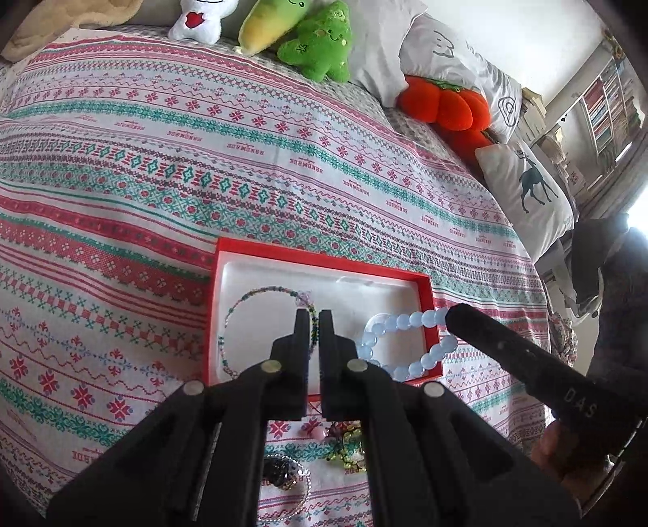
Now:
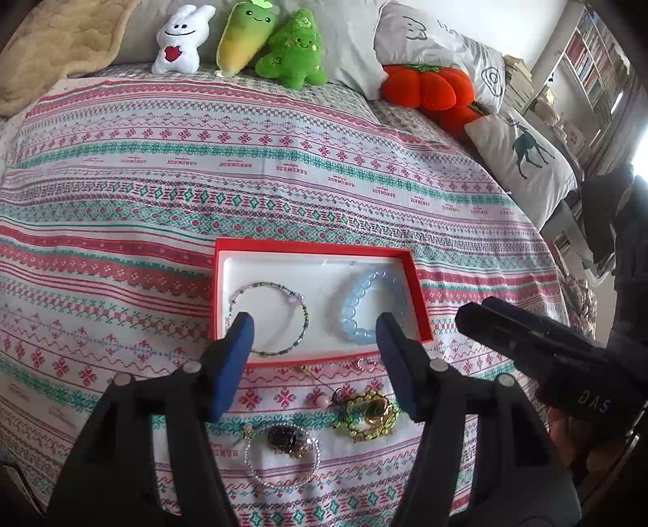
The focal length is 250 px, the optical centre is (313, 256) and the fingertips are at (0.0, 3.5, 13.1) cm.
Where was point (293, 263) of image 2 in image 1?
[302, 275]
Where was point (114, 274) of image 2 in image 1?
[87, 259]
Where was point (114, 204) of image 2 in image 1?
[98, 173]
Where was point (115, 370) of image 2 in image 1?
[80, 381]
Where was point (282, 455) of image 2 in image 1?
[269, 487]
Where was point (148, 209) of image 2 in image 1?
[137, 185]
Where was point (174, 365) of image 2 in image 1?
[151, 383]
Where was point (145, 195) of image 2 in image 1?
[136, 167]
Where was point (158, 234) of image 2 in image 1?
[145, 217]
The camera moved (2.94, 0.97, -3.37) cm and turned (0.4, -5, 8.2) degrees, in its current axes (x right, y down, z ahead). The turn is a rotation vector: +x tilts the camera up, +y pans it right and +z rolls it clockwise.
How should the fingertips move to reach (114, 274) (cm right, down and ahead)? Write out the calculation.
Match in image 1: (87, 259)
Lens distortion: too large to triangulate
Depth by eye ≈ 17.2 cm
Right of the camera ≈ -17.9 cm
Down from the camera ≈ 1.6 cm
From the fingertips = (right, down, depth) - fingertips = (-17.9, 1.6, 17.2) - (0.0, 3.5, 13.1) = (-17.9, -1.9, 4.1) cm
Between the fingers? no
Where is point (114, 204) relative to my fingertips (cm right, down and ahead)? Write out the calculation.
Match in image 1: (98, 173)
Lens distortion: too large to triangulate
Depth by eye ≈ 19.2 cm
Right of the camera ≈ -20.5 cm
Down from the camera ≈ -5.3 cm
From the fingertips = (right, down, depth) - fingertips = (-20.5, -5.3, 19.2) - (0.0, 3.5, 13.1) = (-20.5, -8.8, 6.1) cm
Between the fingers? no
